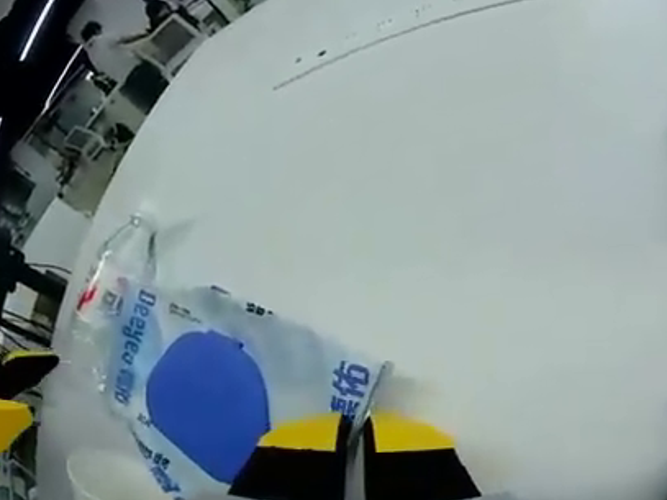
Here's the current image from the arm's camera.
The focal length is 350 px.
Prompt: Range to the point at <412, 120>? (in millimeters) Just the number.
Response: 199

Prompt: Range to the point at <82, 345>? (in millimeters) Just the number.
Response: 217

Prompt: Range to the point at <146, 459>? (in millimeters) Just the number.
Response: 173

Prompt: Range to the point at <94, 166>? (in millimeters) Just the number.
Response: 3845

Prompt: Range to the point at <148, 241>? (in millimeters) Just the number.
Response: 268

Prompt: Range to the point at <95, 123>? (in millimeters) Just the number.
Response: 3526

